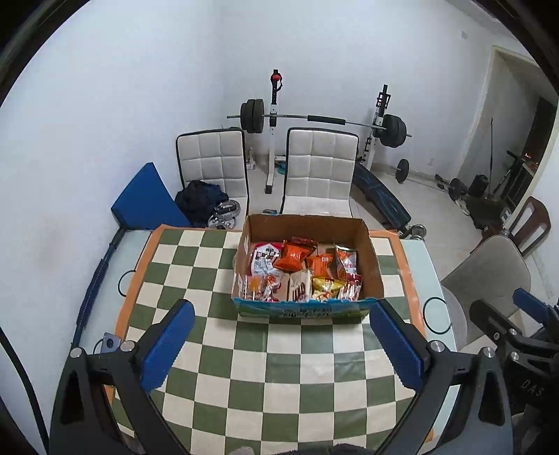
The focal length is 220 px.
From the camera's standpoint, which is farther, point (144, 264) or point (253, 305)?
point (144, 264)

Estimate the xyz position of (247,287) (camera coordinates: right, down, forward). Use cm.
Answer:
(-8.7, 12.7, 54.2)

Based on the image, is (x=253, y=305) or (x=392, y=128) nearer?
(x=253, y=305)

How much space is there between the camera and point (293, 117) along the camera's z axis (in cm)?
165.5

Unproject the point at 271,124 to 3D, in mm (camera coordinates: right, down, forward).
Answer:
(-75, -995, 1680)

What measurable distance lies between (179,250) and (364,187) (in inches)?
64.91

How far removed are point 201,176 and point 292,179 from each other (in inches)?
20.93

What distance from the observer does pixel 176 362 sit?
41.0cm

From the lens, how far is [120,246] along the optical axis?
629mm

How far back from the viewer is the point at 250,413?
346 millimetres

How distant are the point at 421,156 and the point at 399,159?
0.320 meters

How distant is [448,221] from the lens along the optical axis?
1.828m

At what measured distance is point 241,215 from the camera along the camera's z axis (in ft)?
3.801

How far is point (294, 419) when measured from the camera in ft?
1.119

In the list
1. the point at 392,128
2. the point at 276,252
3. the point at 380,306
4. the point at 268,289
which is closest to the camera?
the point at 380,306

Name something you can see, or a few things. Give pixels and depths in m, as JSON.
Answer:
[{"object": "barbell rack", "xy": [314, 119], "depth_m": 1.605}, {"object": "open cardboard box", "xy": [370, 256], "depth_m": 0.513}, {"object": "yellow packet", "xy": [325, 285], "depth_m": 0.516}, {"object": "orange packet", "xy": [292, 254], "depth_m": 0.566}]

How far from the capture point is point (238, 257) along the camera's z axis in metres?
0.499

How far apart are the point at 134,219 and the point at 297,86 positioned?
1.829m
